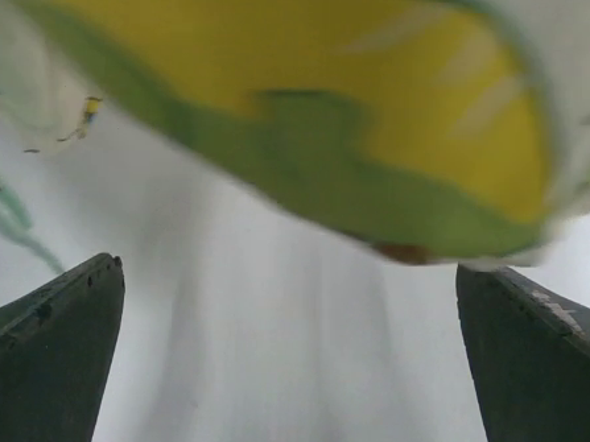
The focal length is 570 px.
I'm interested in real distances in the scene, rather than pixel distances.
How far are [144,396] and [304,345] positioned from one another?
55 mm

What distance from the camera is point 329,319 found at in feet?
0.65

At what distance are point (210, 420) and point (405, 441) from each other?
0.06 m

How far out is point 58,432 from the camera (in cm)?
11.0

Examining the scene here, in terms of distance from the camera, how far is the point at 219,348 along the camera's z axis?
0.643ft

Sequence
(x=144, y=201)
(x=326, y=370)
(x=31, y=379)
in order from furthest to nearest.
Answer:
(x=144, y=201), (x=326, y=370), (x=31, y=379)

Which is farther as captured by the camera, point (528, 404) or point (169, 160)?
point (169, 160)

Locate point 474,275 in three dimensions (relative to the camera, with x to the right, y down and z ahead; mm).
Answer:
(43, 13, 137)

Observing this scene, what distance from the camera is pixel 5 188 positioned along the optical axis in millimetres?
225

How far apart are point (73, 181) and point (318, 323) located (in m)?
0.11

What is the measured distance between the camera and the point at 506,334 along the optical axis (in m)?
0.12

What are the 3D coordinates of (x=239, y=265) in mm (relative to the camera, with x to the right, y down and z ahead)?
(-20, 16, 208)

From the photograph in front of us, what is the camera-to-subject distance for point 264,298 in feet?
0.66

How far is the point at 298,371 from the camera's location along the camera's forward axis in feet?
0.63

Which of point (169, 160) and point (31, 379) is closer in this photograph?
point (31, 379)

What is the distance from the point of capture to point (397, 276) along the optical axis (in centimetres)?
20.3

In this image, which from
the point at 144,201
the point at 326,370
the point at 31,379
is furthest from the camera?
the point at 144,201

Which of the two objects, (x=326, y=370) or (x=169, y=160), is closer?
(x=326, y=370)

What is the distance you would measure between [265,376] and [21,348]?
4.23 inches

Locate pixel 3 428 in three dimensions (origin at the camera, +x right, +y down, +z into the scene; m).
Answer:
(-0.045, 0.032, 0.089)

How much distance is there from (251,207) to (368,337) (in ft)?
0.21

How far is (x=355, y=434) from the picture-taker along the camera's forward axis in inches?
7.19
